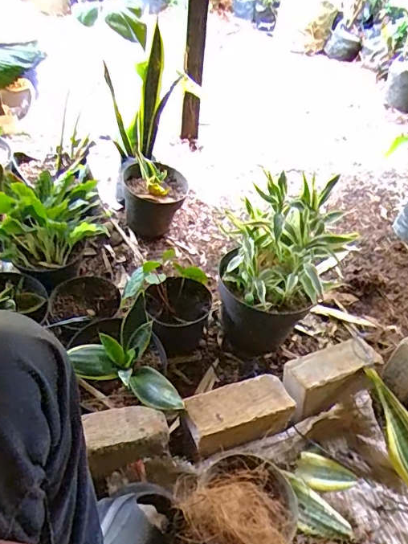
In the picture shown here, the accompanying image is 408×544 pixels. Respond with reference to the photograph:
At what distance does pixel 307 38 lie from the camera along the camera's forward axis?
2247mm

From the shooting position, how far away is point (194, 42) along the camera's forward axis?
1.283 metres

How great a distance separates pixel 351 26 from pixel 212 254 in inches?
67.90

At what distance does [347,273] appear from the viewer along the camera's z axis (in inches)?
47.92

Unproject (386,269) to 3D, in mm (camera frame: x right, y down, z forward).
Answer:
(515, -7, 1265)

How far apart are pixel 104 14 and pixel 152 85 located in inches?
7.83

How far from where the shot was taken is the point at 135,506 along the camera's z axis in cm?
66.7

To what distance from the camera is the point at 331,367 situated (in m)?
0.837

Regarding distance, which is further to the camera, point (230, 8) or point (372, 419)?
point (230, 8)

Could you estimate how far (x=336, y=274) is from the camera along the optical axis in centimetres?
120.7

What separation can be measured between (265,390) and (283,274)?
0.246 meters

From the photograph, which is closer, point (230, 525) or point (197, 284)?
point (230, 525)

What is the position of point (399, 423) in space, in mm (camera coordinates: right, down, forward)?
(357, 275, 819)

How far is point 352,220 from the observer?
141.0 cm

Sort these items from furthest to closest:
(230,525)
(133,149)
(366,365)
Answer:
(133,149)
(366,365)
(230,525)

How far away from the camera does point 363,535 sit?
29.62 inches

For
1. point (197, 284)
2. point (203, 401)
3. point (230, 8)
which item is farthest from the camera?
point (230, 8)

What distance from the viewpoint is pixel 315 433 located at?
0.818 metres

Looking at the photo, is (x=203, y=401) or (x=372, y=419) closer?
(x=203, y=401)

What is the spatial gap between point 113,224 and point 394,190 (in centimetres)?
97.2

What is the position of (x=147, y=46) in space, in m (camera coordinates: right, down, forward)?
(-0.126, -0.501, 0.996)

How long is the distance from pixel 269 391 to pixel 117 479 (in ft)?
0.933

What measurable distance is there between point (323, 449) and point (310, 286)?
0.299 m
